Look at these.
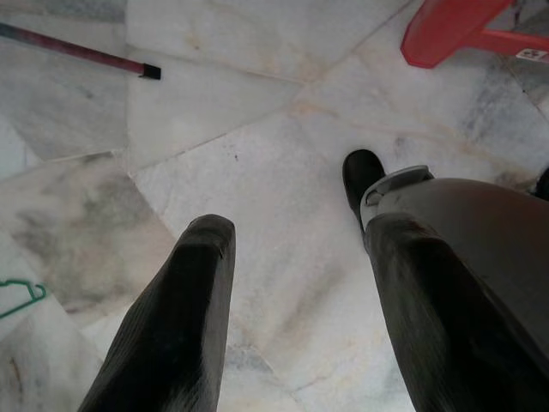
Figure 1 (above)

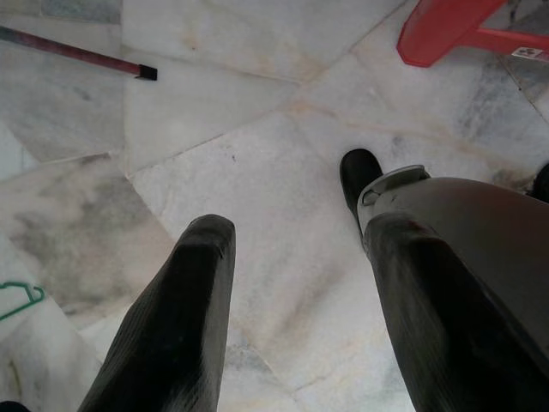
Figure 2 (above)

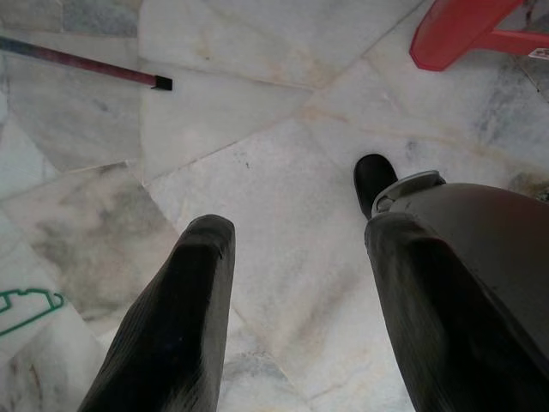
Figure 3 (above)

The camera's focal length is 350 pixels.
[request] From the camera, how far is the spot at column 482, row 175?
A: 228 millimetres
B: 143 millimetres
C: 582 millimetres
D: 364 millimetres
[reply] C
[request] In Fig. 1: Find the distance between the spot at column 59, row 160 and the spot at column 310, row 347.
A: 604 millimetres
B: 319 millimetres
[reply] A
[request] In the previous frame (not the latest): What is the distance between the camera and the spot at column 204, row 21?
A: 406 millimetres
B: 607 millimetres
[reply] B
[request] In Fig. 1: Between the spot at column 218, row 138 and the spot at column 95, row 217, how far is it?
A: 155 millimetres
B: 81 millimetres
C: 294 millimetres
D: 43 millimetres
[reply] C
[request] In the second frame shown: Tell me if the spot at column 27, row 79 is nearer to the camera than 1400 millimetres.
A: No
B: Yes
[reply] B
